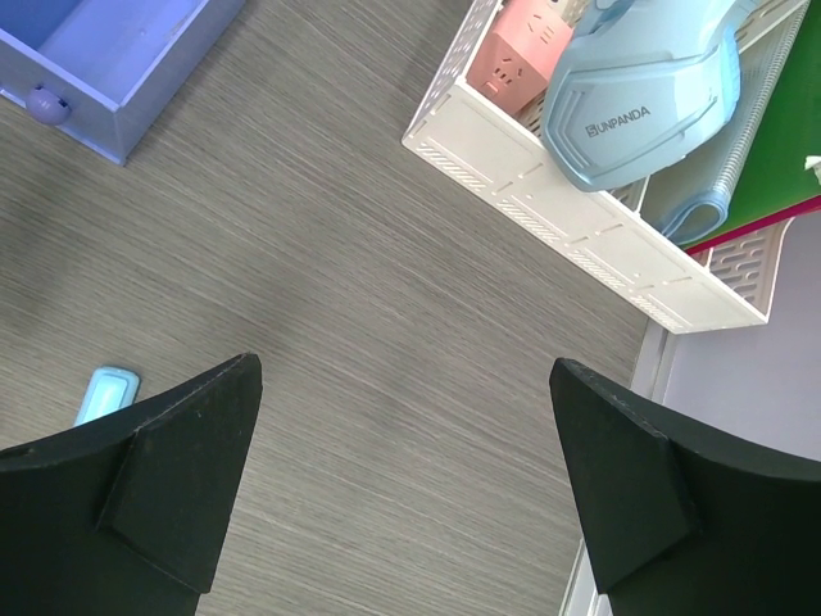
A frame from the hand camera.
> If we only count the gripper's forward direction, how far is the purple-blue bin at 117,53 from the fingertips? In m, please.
0.239 m
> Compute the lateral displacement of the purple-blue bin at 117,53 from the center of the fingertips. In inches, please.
left: 7.2 in
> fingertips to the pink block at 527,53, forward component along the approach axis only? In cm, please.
30.4 cm
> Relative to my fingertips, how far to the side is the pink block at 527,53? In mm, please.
right: 88 mm
